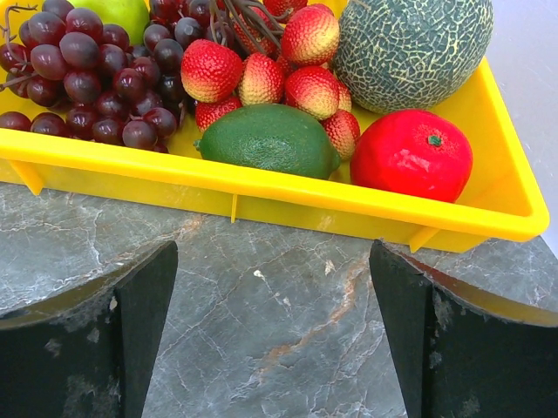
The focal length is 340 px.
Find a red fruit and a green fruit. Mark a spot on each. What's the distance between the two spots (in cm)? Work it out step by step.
Red fruit: pixel (413, 152), depth ≈ 20.2 cm
Green fruit: pixel (274, 137), depth ≈ 19.9 cm
Difference across the image ≈ 8.4 cm
Depth difference = 20.2 - 19.9 = 0.3 cm
Straight-line distance = √(difference across the image² + depth difference²) = √(8.4² + 0.3²) = 8.4 cm
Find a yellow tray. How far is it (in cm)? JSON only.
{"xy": [500, 204], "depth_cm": 22.3}
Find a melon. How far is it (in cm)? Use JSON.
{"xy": [407, 52], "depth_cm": 23.0}
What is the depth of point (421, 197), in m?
0.205
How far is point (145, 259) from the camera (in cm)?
12.1
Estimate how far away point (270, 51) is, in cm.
26.7
